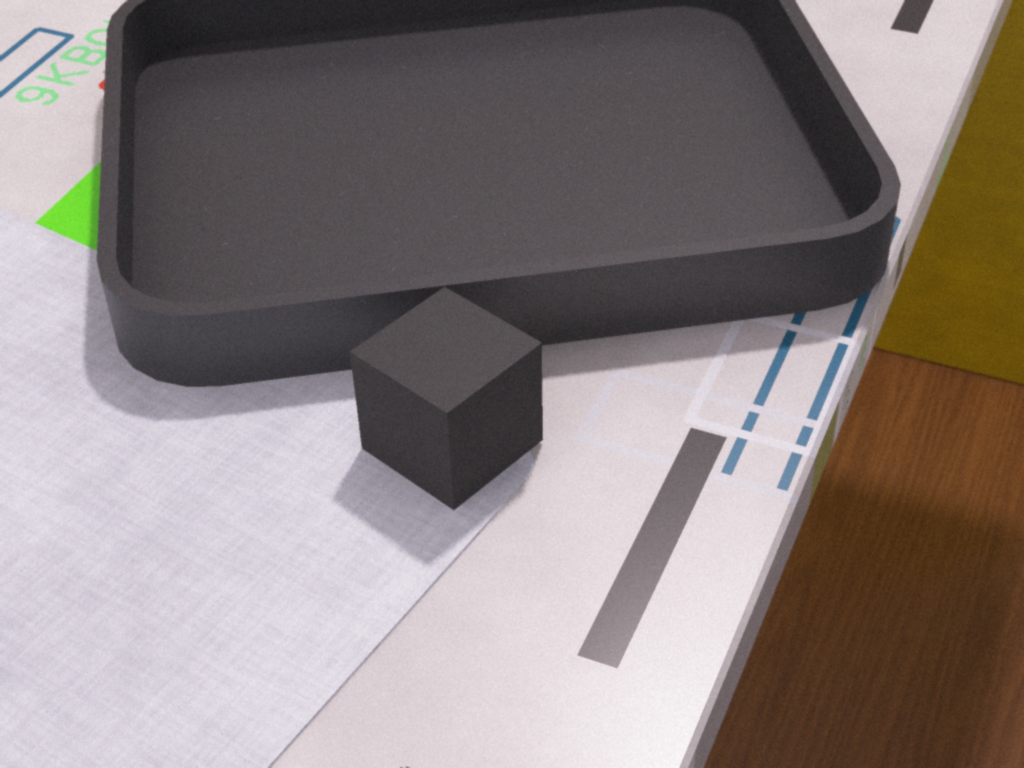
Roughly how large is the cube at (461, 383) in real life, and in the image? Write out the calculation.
Actual size: about 6.6 cm
Endpoints: (372, 454), (525, 333)
Apparent size = sqrt((525 - 372)^2 + (454 - 333)^2) = 195 px
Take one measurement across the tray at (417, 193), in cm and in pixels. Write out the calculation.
Actual size: about 29.1 cm
Endpoints: (99, 193), (899, 193)
Apparent size = 899 - 99 = 800 px
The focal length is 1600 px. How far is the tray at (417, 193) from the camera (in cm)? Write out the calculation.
Depth = focal length * actual size / apparent size = 1600 * 29.1 / 800 = 58.2 cm
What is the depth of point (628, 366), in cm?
56.1
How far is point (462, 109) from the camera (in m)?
0.678
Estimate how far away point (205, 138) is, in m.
0.666
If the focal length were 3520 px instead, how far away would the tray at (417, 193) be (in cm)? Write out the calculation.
Depth = focal length * actual size / apparent size = 3520 * 29.1 / 800 = 128.0 cm
